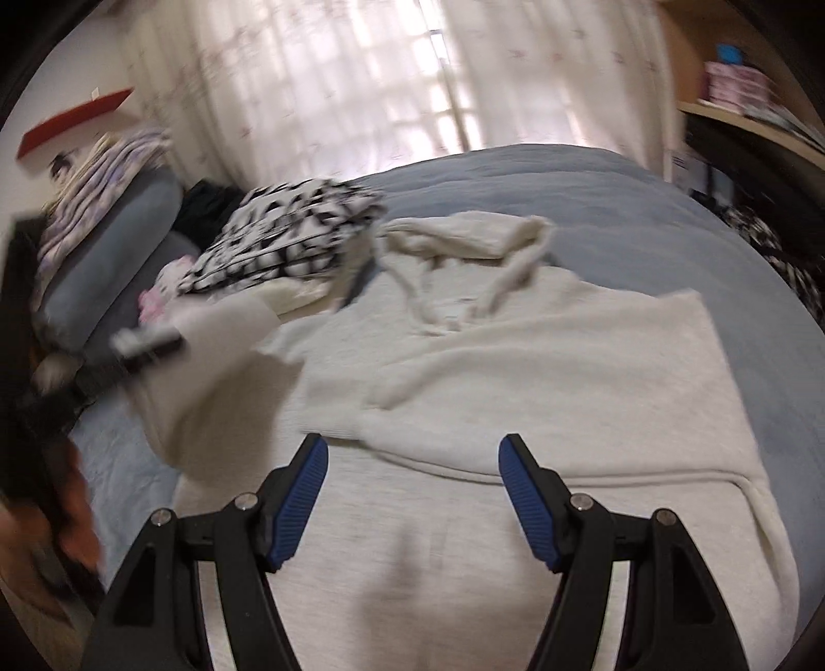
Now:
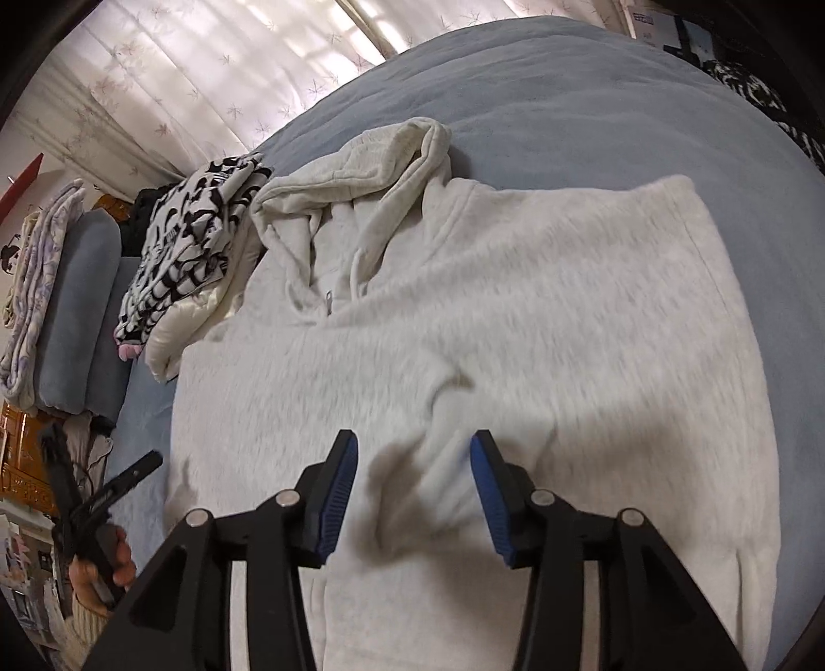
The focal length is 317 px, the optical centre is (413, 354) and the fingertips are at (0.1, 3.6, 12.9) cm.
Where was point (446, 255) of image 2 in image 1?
[555, 312]
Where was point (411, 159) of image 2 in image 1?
[523, 244]
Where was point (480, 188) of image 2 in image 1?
[575, 277]
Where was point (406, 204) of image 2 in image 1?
[521, 273]
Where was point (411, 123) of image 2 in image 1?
[534, 219]
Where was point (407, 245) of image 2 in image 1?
[522, 300]
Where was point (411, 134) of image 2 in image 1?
[529, 227]
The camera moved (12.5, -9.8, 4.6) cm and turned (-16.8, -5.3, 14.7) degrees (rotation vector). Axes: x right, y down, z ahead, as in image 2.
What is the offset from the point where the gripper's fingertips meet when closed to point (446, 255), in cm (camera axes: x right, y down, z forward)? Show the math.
Match in image 1: (555, 312)
Lens distortion: too large to triangulate
Estimated depth ≈ 22.1 cm
Right of the camera ≈ 2.4 cm
Down from the camera ≈ -7.2 cm
Offset = (right, down, depth) − fingertips = (2.4, -7.2, 22.1) − (0.1, 3.6, 12.9) = (2.3, -10.8, 9.2) cm
Between the fingers? no
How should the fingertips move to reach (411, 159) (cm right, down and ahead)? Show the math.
Match in image 1: (523, 244)
Lens distortion: too large to triangulate
Estimated depth ≈ 25.9 cm
Right of the camera ≈ -0.2 cm
Down from the camera ≈ -18.5 cm
Offset = (right, down, depth) − fingertips = (-0.2, -18.5, 25.9) − (0.1, 3.6, 12.9) = (-0.3, -22.1, 13.0) cm
Between the fingers? no
